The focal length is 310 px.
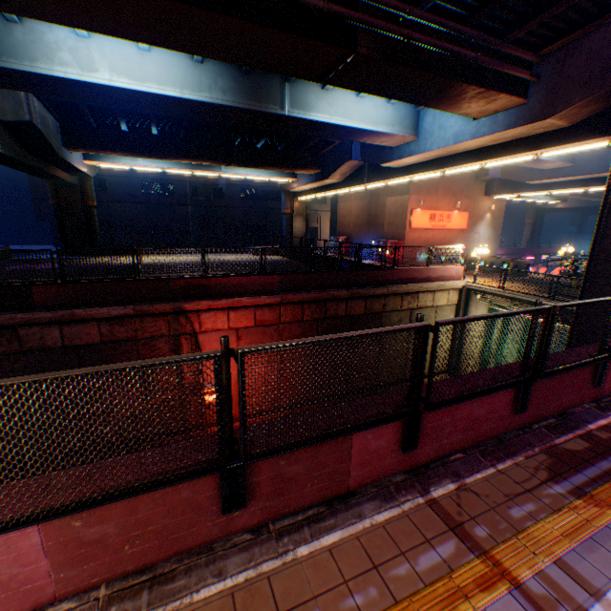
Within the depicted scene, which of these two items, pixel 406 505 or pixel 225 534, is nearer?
pixel 225 534

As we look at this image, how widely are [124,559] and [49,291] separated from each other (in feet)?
37.1

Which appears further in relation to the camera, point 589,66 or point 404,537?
point 589,66

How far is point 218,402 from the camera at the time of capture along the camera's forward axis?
2.70 meters

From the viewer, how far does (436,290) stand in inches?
717

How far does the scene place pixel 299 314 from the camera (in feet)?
48.9

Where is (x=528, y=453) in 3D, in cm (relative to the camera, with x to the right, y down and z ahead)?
(341, 227, 468)

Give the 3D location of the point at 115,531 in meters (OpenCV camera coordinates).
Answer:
(-1.73, 2.06, 2.78)

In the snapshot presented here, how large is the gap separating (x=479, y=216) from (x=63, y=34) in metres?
31.4

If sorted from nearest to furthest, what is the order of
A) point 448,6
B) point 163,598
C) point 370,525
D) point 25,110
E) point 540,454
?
point 163,598 < point 370,525 < point 540,454 < point 448,6 < point 25,110

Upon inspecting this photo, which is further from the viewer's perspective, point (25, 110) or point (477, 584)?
point (25, 110)

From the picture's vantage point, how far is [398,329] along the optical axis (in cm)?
336

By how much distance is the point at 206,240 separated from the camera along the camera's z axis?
1781 inches

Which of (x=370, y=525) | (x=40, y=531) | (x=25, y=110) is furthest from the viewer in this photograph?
(x=25, y=110)

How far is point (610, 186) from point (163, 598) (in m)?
14.3

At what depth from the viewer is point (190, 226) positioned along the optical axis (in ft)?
138

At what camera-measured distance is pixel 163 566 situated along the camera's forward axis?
3.00 m

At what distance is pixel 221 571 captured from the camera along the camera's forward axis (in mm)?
2992

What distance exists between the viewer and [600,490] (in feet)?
13.3

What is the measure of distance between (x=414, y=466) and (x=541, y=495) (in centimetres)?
156

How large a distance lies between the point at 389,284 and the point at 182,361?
51.3ft

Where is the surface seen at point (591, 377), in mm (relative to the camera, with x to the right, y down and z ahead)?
(5480, 1382, 5855)

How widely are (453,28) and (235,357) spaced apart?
11.5 m
